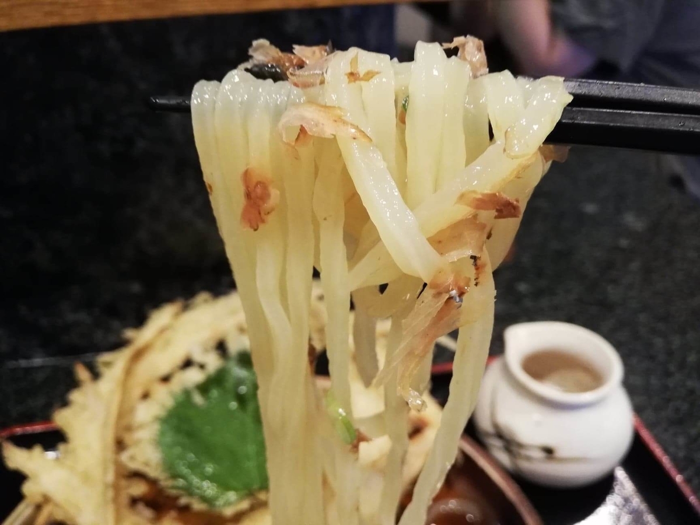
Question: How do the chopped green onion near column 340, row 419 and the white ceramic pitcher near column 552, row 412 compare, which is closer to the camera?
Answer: The chopped green onion.

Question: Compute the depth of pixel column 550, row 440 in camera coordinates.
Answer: 38 cm.

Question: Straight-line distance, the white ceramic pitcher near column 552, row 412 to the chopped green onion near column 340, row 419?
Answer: 12 cm.

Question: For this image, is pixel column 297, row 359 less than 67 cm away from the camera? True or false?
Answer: True.

